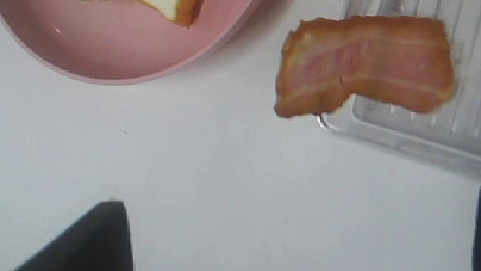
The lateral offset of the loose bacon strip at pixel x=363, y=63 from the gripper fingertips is 4 cm to the right.
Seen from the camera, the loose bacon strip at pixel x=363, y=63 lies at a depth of 31 cm.
